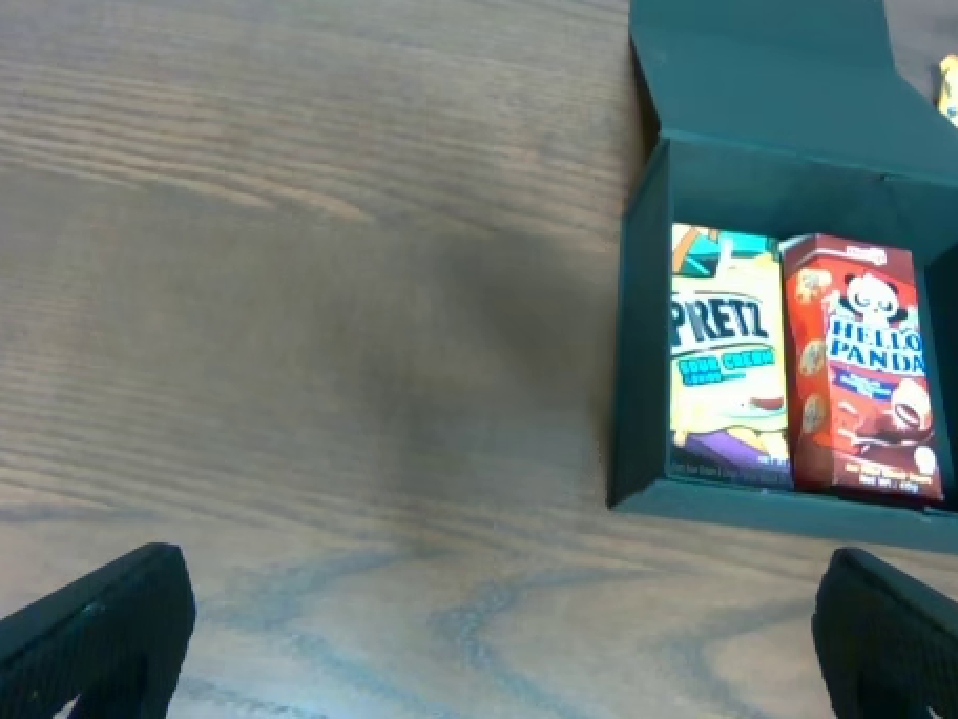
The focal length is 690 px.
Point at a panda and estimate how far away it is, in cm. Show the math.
Pixel: (868, 301)
Opposite edges: (847, 288), (903, 317)
Span in the image = sqrt((903 - 847)^2 + (317 - 288)^2) = 63 px
Actual span ≈ 3.3 cm
Depth = focal length * actual span / span in the image = 690 * 3.3 / 63 = 36.1 cm
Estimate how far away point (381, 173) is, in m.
0.42
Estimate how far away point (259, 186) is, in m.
0.41
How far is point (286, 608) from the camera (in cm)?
32.0
